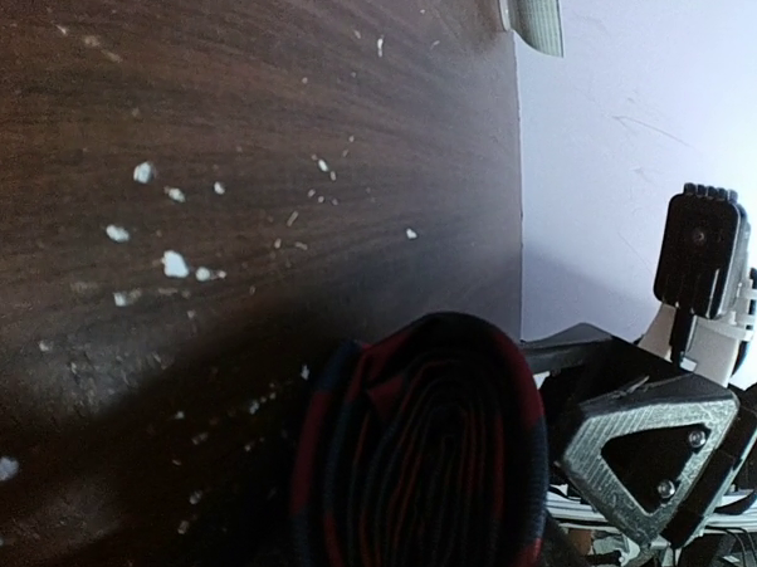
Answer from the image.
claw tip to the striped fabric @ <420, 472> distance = 1.7 centimeters
